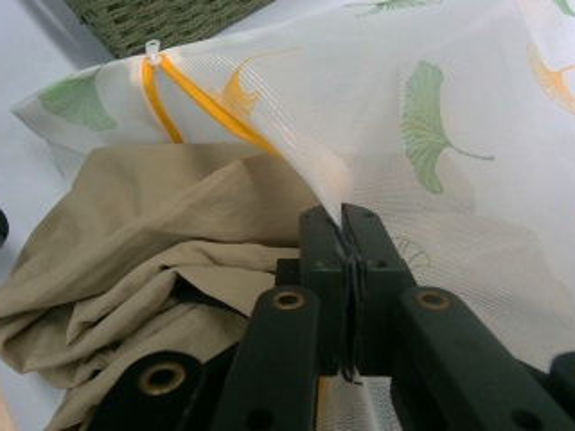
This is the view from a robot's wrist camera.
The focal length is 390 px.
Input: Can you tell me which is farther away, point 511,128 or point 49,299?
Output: point 511,128
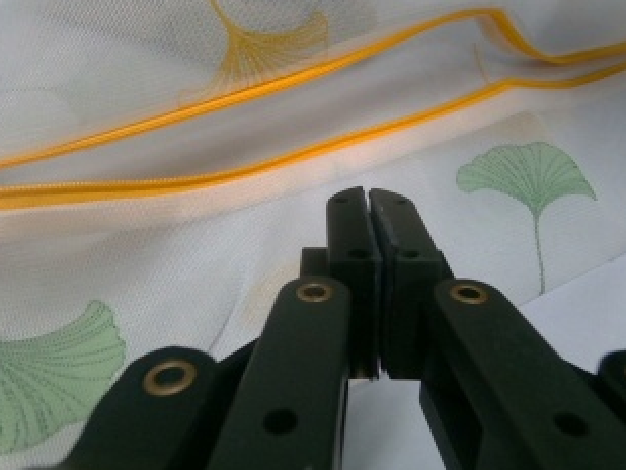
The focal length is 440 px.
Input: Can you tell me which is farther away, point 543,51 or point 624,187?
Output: point 543,51
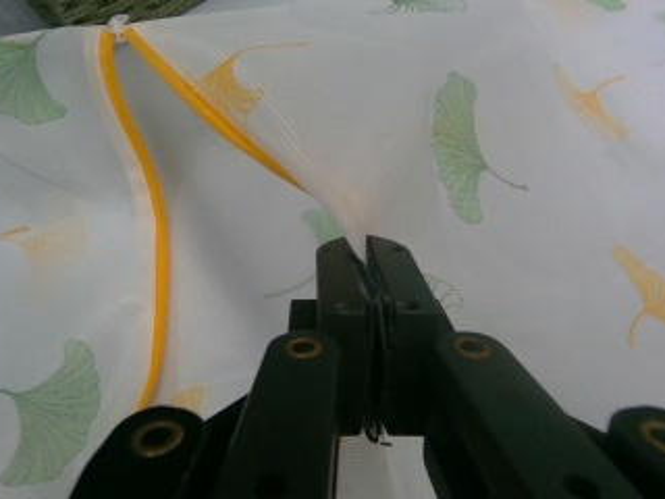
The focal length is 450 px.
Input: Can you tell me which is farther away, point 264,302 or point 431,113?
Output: point 431,113
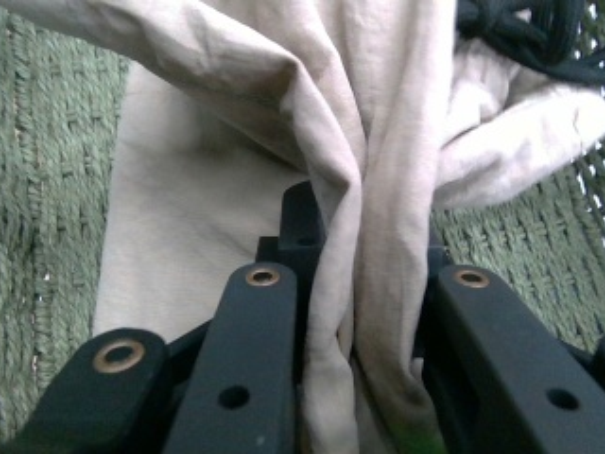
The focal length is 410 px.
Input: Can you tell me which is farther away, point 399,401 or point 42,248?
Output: point 42,248
